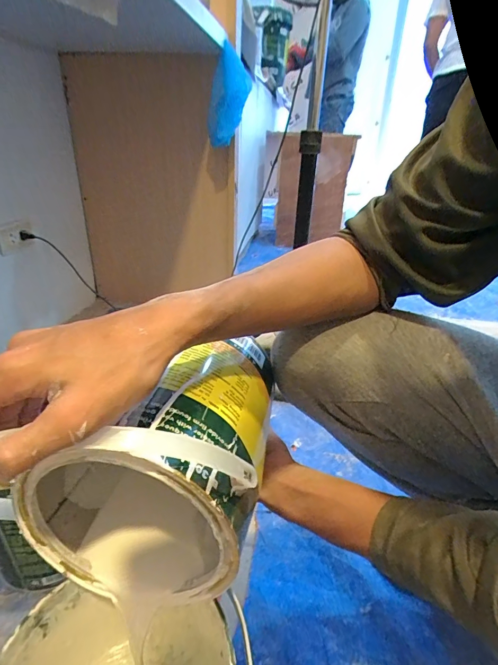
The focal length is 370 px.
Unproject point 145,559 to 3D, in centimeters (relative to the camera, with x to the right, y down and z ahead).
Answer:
(-8.6, 18.8, 30.5)

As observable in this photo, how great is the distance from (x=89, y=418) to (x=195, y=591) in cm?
18.1

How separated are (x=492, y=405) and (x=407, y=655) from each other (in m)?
0.35

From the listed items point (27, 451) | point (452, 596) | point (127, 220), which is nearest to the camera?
point (27, 451)

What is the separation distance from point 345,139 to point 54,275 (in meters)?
1.68

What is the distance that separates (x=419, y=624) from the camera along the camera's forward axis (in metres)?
0.48

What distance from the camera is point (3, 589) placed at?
0.50 meters

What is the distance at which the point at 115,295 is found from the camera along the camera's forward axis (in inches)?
55.68

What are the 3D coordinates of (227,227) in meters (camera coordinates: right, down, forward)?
(-0.078, -0.373, 1.315)

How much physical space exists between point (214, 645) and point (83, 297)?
1020 millimetres

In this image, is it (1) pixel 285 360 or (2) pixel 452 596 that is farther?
(1) pixel 285 360

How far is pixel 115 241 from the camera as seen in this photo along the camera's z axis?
1217 millimetres

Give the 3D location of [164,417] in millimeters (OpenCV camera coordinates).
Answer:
(-57, 57, 250)

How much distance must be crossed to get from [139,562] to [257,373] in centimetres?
18.8

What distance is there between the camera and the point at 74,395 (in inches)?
7.44

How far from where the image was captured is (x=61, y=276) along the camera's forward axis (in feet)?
3.57

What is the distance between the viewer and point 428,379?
343 millimetres

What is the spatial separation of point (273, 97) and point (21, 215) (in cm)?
214.8

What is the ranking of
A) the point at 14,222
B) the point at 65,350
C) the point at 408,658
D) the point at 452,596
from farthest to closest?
the point at 14,222 > the point at 408,658 > the point at 452,596 > the point at 65,350

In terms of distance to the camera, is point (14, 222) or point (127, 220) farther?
point (127, 220)

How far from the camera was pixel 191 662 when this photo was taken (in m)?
0.43

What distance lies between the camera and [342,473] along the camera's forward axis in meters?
0.70

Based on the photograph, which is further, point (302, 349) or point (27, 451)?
point (302, 349)
